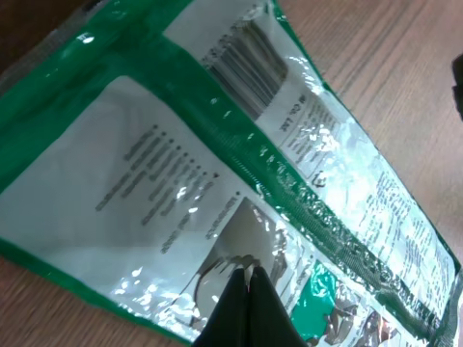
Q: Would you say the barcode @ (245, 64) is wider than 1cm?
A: Yes
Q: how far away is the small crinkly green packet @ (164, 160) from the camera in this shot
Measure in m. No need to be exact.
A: Depth: 0.11m.
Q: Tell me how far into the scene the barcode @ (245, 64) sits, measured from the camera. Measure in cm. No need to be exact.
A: Around 12cm.
